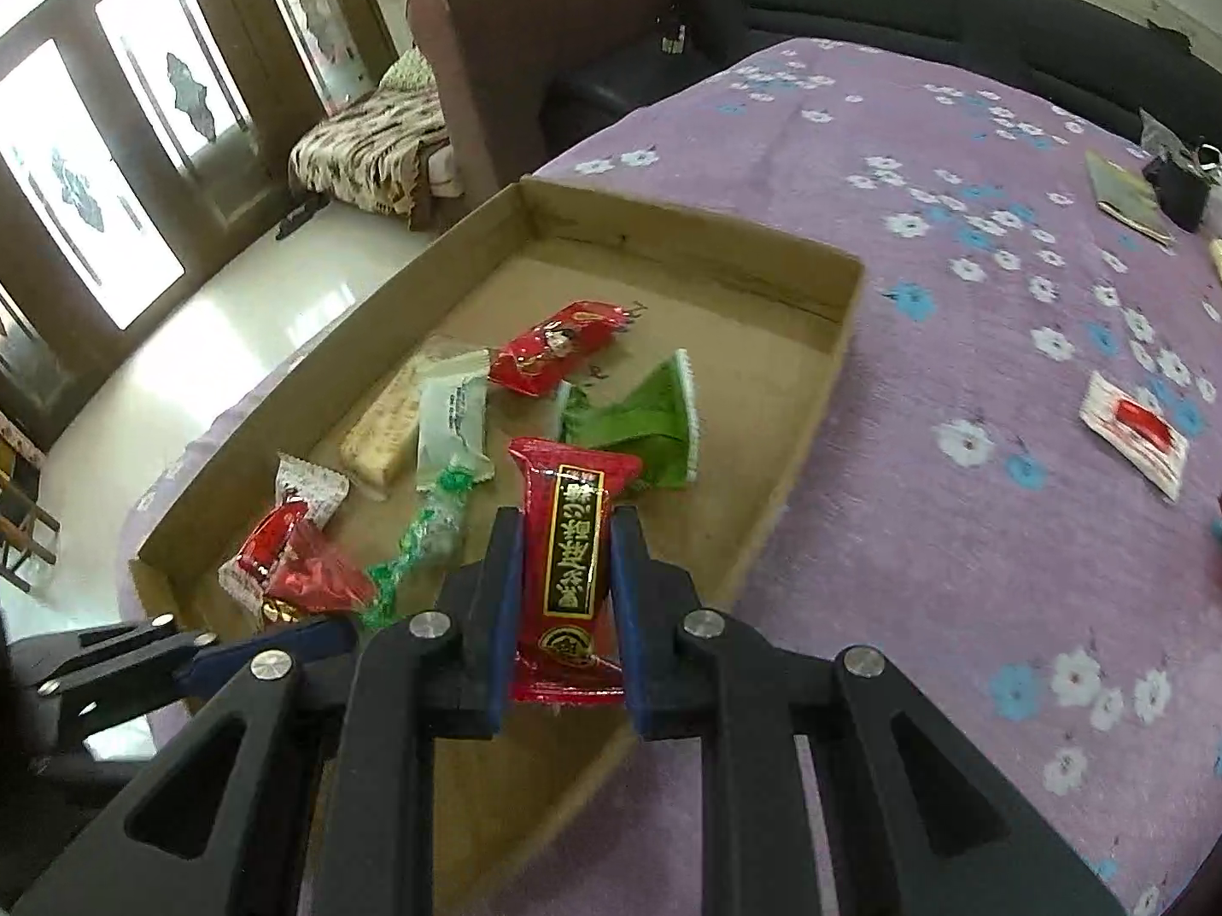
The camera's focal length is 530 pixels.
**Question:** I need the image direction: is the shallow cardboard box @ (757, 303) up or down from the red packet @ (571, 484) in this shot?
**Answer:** up

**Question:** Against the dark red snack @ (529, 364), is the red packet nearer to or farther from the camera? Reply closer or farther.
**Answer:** closer

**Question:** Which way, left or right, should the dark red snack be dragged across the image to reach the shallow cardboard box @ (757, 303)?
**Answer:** right

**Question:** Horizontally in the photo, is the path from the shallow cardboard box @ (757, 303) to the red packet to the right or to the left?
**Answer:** left

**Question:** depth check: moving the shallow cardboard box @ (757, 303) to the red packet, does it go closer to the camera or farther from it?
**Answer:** closer

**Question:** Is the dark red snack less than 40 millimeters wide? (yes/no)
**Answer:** yes

